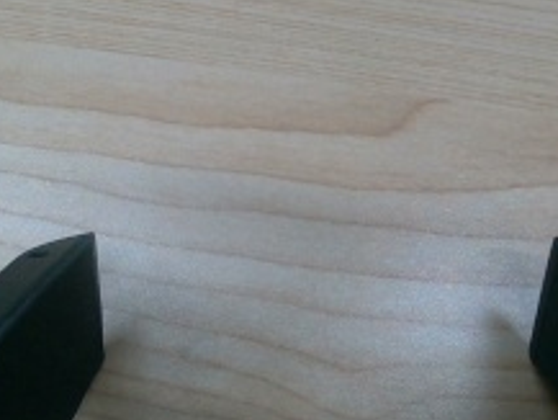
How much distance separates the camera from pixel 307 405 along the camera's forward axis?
130mm

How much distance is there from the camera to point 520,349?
137 millimetres

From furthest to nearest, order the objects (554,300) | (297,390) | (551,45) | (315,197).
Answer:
1. (551,45)
2. (315,197)
3. (297,390)
4. (554,300)

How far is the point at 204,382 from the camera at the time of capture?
13.2 cm

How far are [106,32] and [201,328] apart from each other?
101 millimetres

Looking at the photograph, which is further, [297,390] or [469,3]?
[469,3]

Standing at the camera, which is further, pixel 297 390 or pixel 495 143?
pixel 495 143

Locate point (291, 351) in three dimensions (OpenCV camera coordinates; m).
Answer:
(0.003, 0.035, 0.136)

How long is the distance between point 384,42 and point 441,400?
10.7cm

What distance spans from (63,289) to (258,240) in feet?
0.23

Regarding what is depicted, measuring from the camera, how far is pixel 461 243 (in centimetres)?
14.8

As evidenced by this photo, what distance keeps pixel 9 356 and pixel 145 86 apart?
11.6 centimetres

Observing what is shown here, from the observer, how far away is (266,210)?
152 millimetres

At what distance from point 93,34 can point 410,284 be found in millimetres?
124

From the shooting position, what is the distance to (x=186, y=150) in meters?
0.16

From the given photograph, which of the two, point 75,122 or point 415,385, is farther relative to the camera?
point 75,122

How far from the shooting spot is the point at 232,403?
0.13 metres

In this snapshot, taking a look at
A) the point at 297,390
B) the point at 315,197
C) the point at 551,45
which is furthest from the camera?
the point at 551,45

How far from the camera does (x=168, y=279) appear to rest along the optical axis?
0.471 ft

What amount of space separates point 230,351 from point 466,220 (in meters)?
0.07

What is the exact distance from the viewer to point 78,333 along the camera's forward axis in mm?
90

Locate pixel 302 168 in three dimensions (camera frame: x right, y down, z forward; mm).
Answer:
(6, -11, 158)

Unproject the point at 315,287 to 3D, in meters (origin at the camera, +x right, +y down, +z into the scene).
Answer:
(0.009, 0.020, 0.143)
